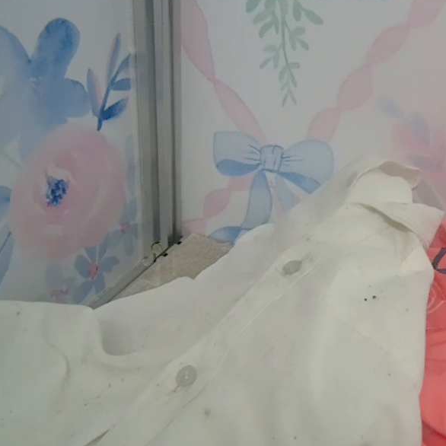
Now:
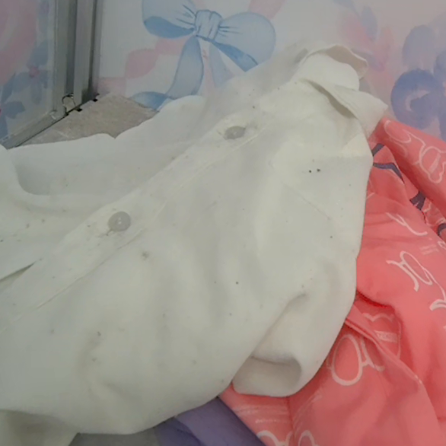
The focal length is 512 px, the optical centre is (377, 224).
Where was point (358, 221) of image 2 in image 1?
[419, 350]
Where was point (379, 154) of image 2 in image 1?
[443, 261]
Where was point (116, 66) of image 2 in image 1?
[195, 209]
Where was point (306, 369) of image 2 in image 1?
out of view
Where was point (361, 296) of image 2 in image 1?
[433, 433]
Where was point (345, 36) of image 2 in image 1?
[400, 145]
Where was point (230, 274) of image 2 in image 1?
[288, 428]
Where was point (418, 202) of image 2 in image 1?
out of view
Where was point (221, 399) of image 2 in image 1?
out of view
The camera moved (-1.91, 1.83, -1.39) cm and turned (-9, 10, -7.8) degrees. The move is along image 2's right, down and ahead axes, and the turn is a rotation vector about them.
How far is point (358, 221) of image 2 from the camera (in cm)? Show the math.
Same point in image 1: (419, 350)
Lens distortion: small, but non-square pixels can throw off triangulation
Depth ~ 26.7 cm
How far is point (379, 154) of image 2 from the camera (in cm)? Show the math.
Same point in image 1: (443, 261)
Lens distortion: small, but non-square pixels can throw off triangulation
Depth ~ 42.1 cm
